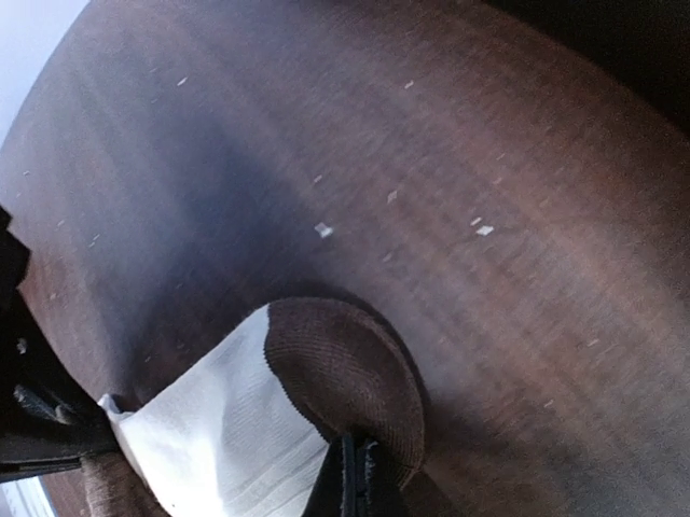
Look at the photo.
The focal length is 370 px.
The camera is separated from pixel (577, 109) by 9.0cm.
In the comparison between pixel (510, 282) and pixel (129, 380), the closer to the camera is pixel (510, 282).
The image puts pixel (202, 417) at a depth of 11.2cm.
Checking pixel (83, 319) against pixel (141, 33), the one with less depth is pixel (83, 319).
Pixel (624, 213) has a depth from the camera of 8.1cm.
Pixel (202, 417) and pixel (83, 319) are 10.7cm apart.
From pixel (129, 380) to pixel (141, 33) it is 23.3cm.
